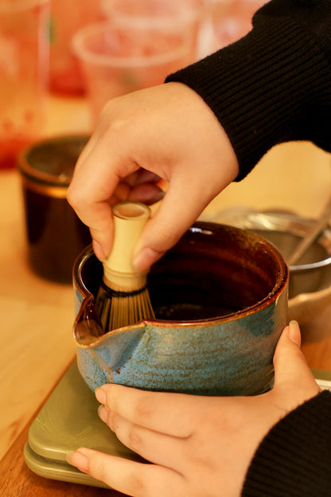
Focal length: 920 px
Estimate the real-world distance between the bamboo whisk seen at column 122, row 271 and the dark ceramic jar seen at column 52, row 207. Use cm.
approximately 17.4 centimeters
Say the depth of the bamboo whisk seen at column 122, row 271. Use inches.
approximately 20.8 inches
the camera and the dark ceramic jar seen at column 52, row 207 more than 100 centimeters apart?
no
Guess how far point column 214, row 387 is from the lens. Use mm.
approximately 491 millimeters
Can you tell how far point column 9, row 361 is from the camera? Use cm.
approximately 61.3 centimeters
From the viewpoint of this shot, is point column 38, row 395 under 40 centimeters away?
no
